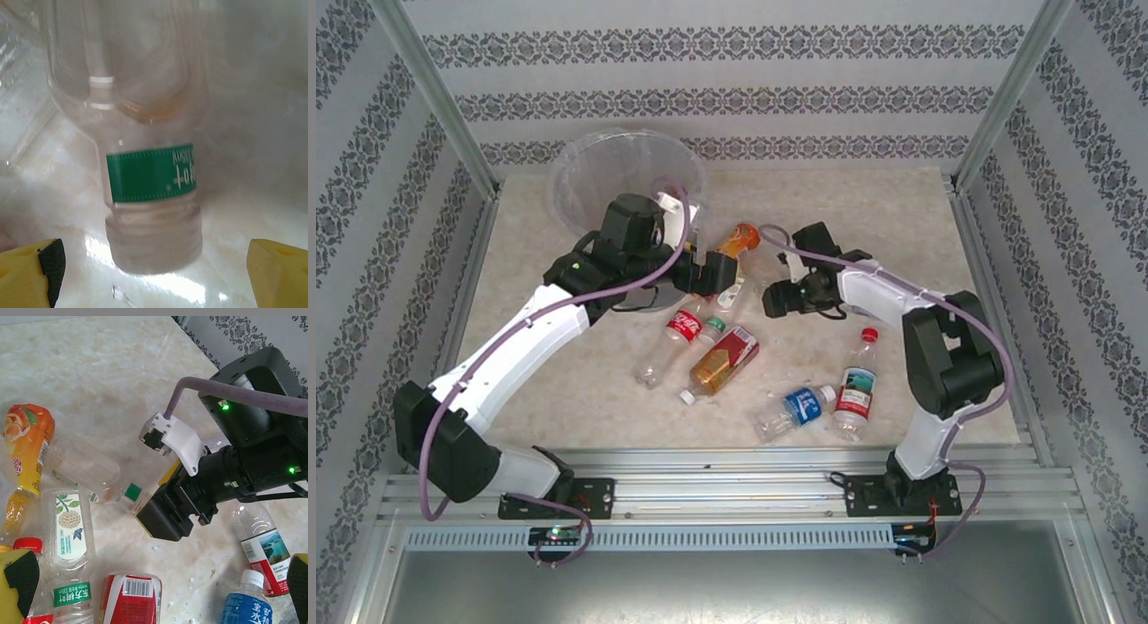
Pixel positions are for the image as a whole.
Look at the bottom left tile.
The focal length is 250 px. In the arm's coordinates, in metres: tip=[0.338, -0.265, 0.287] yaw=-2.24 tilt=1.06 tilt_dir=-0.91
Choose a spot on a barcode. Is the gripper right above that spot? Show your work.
Barcode: pixel (132, 588)
Going straight down, the gripper lands at: (80, 603)
Gap right in the picture: about 0.051 m
Gap up in the picture: about 0.016 m
Picture right, in the arm's axes = (cos(yaw), sin(yaw)) = (cos(-2.24), sin(-2.24)) = (-0.620, -0.784)
Picture up, in the arm's axes = (-sin(yaw), cos(yaw)) = (0.784, -0.620)
Move = gap right * picture right + gap up * picture up = 0.051 * (-0.620, -0.784) + 0.016 * (0.784, -0.620) = (-0.019, -0.050) m
Target = tip + move = (0.338, -0.265) + (-0.019, -0.050) = (0.319, -0.315) m
Distance to move = sqrt((-0.019)^2 + (-0.050)^2) = 0.053 m
Lined up (within 0.02 m)? 0.053 >= 0.02, so no
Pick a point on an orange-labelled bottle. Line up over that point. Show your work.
Orange-labelled bottle: pixel (23, 445)
Going straight down, the gripper lands at: (80, 603)
Gap right in the picture: about -0.100 m
Gap up in the picture: about 0.172 m
Picture right, in the arm's axes = (cos(yaw), sin(yaw)) = (cos(-2.24), sin(-2.24)) = (-0.620, -0.784)
Picture up, in the arm's axes = (-sin(yaw), cos(yaw)) = (0.784, -0.620)
Move = gap right * picture right + gap up * picture up = -0.100 * (-0.620, -0.784) + 0.172 * (0.784, -0.620) = (0.197, -0.028) m
Target = tip + move = (0.338, -0.265) + (0.197, -0.028) = (0.535, -0.293) m
Distance to move = sqrt(0.197^2 + (-0.028)^2) = 0.199 m
Already lined up (within 0.02 m)? 0.199 >= 0.02, so no
